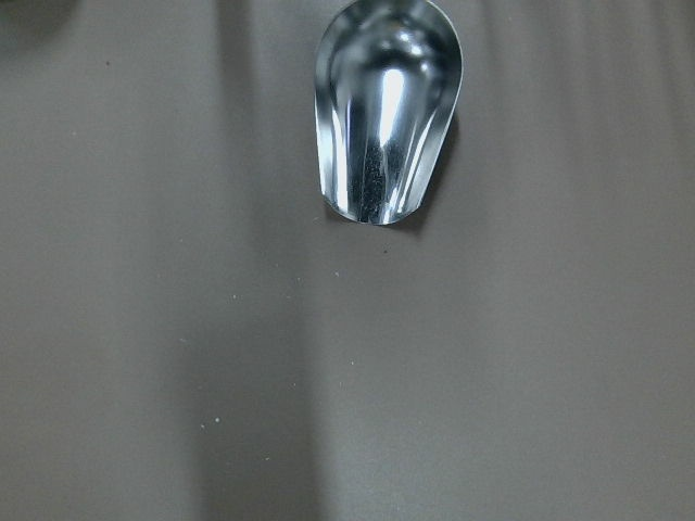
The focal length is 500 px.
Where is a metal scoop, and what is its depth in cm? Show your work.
Location: (389, 64)
Opposite edges: (316, 112), (453, 112)
Span in the image = 453 − 316 = 137 px
Real span ≈ 9.2 cm
Distance = focal length × real span ÷ span in the image = 500 × 9.2 ÷ 137 = 33.6 cm
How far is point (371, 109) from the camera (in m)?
0.342
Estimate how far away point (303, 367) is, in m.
0.353
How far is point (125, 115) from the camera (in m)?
0.372
